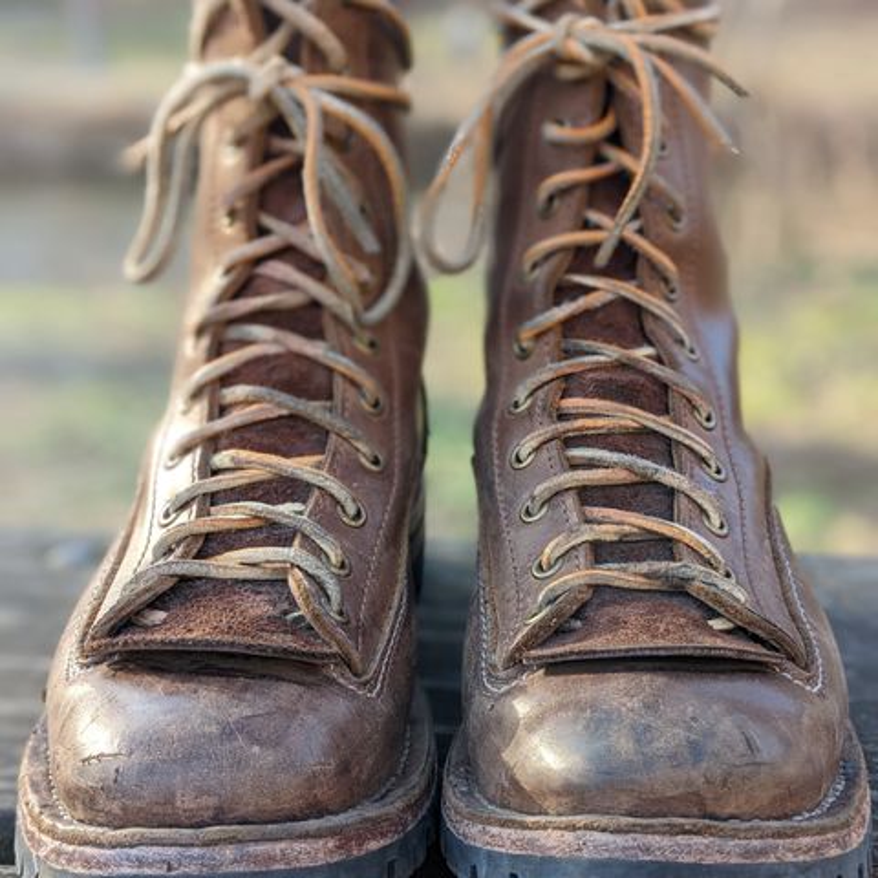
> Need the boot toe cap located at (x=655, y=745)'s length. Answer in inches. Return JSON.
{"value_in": 3.9}
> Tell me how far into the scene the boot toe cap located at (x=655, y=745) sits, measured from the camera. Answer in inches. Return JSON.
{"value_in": 23.0}
